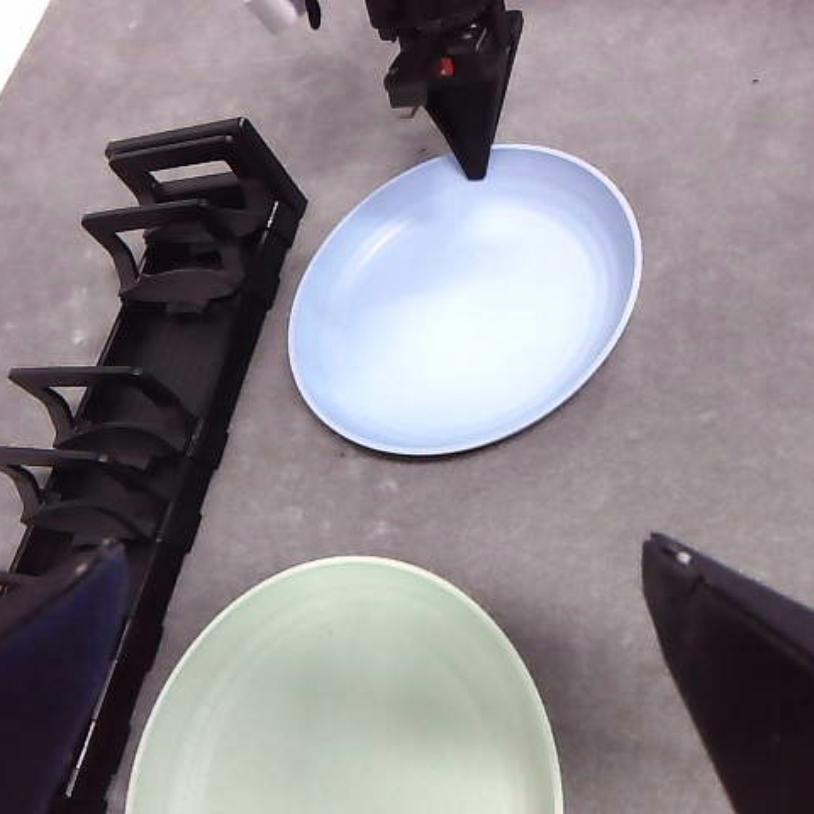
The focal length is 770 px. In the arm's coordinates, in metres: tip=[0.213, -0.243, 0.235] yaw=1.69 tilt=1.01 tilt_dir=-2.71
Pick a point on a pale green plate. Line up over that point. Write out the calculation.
Pale green plate: pixel (351, 687)
Spot straight below the gripper: (642, 756)
Gap right in the picture ~ -0.121 m
Gap up in the picture ~ 0.037 m
Picture right, in the arm's axes = (cos(yaw), sin(yaw)) = (cos(1.69), sin(1.69)) = (-0.119, 0.993)
Picture up, in the arm's axes = (-sin(yaw), cos(yaw)) = (-0.993, -0.119)
Move = gap right * picture right + gap up * picture up = -0.121 * (-0.119, 0.993) + 0.037 * (-0.993, -0.119) = (-0.022, -0.125) m
New position = tip + move = (0.213, -0.243) + (-0.022, -0.125) = (0.191, -0.368) m
Distance to move = sqrt((-0.022)**2 + (-0.125)**2) = 0.127 m
Lined up to begin with (within 0.02 m)? 0.127 >= 0.02, so no
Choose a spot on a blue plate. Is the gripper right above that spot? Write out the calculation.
Blue plate: pixel (462, 304)
Spot straight below the gripper: (642, 756)
Gap right in the picture ~ -0.051 m
Gap up in the picture ~ 0.236 m
Picture right, in the arm's axes = (cos(yaw), sin(yaw)) = (cos(1.69), sin(1.69)) = (-0.119, 0.993)
Picture up, in the arm's axes = (-sin(yaw), cos(yaw)) = (-0.993, -0.119)
Move = gap right * picture right + gap up * picture up = -0.051 * (-0.119, 0.993) + 0.236 * (-0.993, -0.119) = (-0.228, -0.079) m
New position = tip + move = (0.213, -0.243) + (-0.228, -0.079) = (-0.015, -0.322) m
Distance to move = sqrt((-0.228)**2 + (-0.079)**2) = 0.241 m
Lined up (within 0.02 m)? 0.241 >= 0.02, so no
